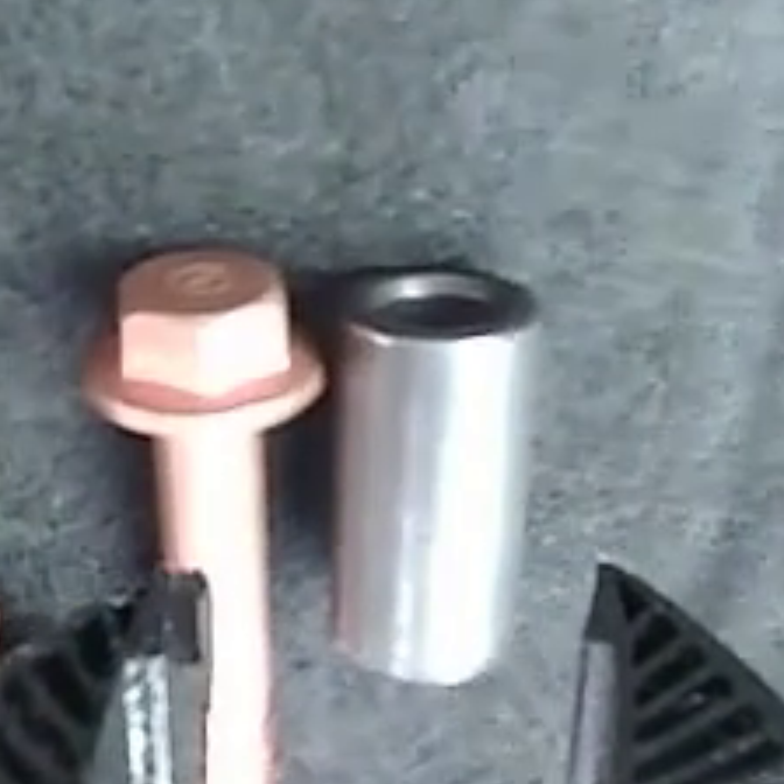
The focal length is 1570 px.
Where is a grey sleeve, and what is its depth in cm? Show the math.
Position in the image: (425, 463)
Edge pixels: (423, 267), (423, 684)
Span in the image = 684 − 267 = 417 px
Physical span ≈ 3.9 cm
Depth = focal length × physical span ÷ span in the image = 1570 × 3.9 ÷ 417 = 14.7 cm
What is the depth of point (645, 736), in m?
0.10
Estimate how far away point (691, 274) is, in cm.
15.0
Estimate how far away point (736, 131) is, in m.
0.14
